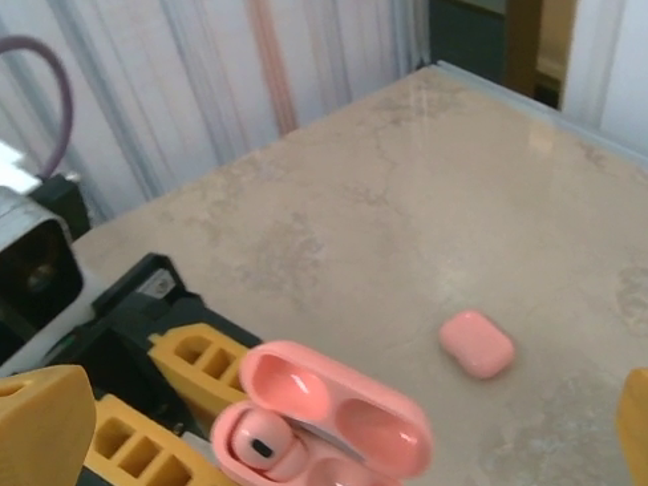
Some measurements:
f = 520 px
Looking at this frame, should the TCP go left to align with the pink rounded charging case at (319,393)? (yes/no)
Yes.
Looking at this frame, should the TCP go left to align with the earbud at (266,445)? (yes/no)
Yes.
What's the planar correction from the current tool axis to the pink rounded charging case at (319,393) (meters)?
0.010 m to the left, then 0.045 m down.
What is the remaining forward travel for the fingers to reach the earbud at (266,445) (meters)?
0.031 m.
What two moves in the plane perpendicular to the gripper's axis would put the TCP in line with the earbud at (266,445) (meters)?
0.025 m to the left, then 0.053 m down.
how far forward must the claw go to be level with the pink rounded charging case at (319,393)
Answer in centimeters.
4.2 cm.
